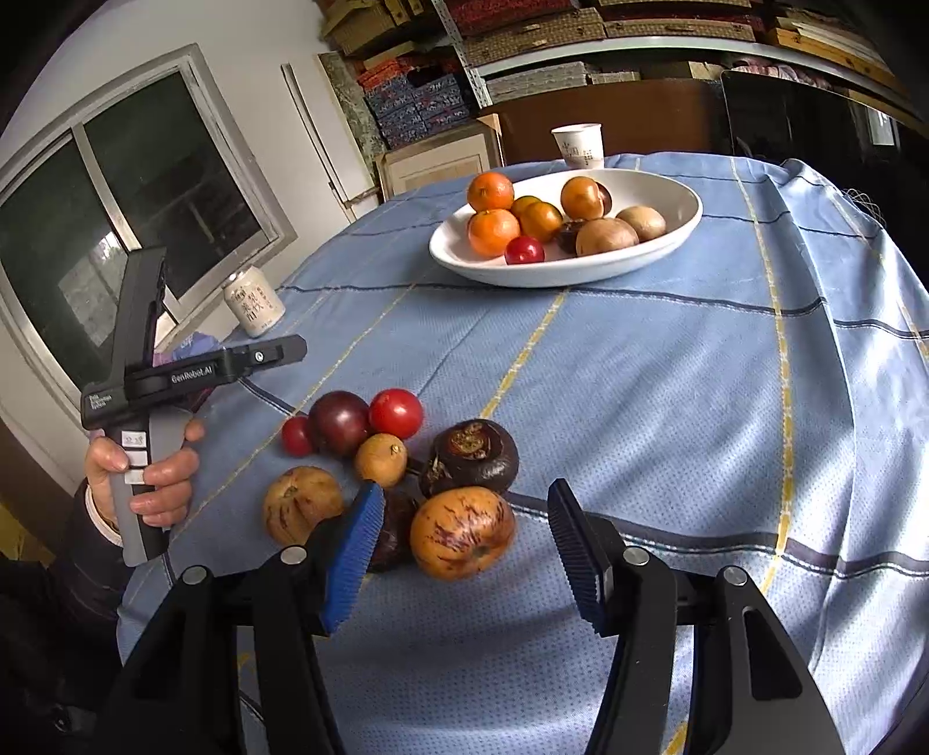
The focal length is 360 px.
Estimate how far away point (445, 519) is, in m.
0.123
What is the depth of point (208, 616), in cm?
4.9
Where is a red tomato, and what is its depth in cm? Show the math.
Pixel: (397, 412)
Edge pixels: (369, 406), (423, 419)
Size in pixels = sqrt((423 - 369)^2 + (419 - 406)^2) = 56 px
True size ≈ 3.0 cm
Distance = focal length * true size / size in pixels = 360 * 3.0 / 56 = 19.3 cm
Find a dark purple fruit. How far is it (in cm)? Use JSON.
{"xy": [472, 455], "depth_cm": 15.3}
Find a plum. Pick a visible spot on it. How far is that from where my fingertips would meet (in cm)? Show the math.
Where the fingertips would meet: pixel (470, 494), depth ≈ 12.9 cm
Plum: pixel (338, 422), depth ≈ 18.8 cm
Ahead = object depth - fingertip depth = 18.8 - 12.9 = 5.9 cm
Right of the fingertips ≈ -7.2 cm
Down from the fingertips ≈ -2.2 cm
Straight-line distance = sqrt(ahead^2 + right^2 + down^2) = sqrt(5.9^2 + (-7.2)^2 + (-2.2)^2) = 9.6 cm
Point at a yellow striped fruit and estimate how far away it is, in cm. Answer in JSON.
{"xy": [461, 532], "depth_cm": 12.1}
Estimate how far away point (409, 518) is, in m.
0.145
